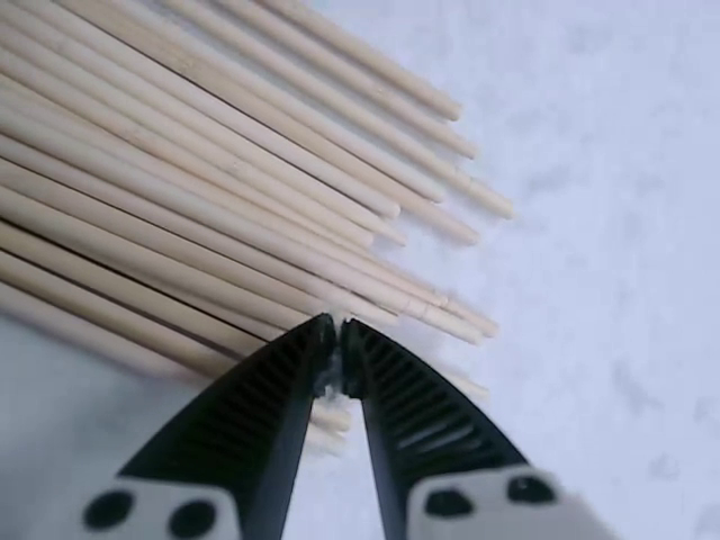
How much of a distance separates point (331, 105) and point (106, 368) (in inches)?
3.97

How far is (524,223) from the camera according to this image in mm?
188

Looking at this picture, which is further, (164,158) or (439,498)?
(164,158)

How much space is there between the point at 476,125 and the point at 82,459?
158mm

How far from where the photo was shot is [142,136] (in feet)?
0.461

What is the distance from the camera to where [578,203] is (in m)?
0.196

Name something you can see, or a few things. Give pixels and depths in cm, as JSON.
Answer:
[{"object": "chopsticks", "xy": [203, 191], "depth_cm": 14.4}]

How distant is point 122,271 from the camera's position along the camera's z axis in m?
0.138

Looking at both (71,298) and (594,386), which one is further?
(594,386)

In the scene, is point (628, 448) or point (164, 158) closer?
point (164, 158)

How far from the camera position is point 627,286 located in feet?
0.659

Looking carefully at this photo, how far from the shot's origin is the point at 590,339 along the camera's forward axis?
195 mm

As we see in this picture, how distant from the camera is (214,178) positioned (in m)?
0.146

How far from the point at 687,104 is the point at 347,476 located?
203 mm

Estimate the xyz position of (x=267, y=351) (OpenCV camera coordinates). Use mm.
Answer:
(-24, 19, 118)

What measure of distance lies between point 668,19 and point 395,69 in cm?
13.2

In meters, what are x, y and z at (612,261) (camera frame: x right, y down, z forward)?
(0.095, -0.003, 0.200)

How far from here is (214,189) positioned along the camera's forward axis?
14.5 centimetres
